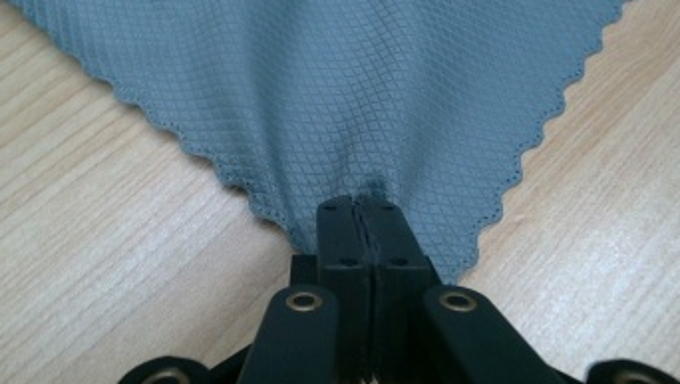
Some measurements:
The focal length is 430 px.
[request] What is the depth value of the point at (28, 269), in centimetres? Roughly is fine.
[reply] 11 centimetres
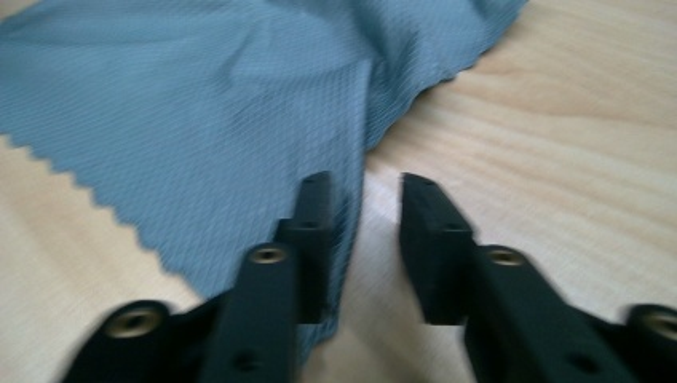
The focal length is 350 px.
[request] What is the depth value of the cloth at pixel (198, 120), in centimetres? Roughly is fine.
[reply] 12 centimetres
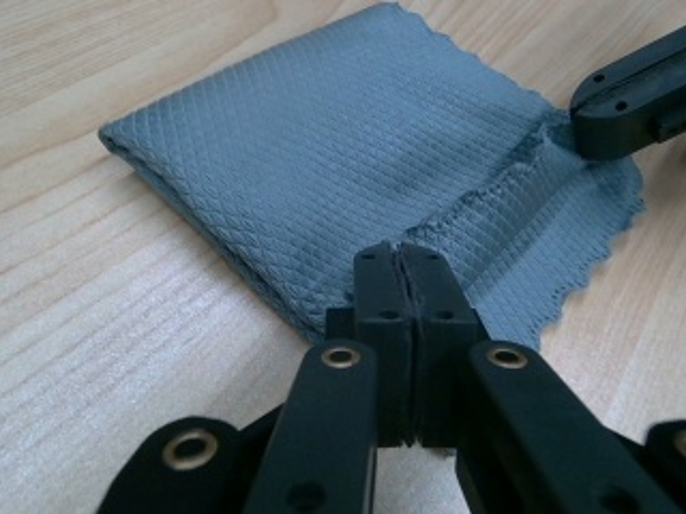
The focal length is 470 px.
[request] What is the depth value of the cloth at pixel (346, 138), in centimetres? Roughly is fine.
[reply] 13 centimetres
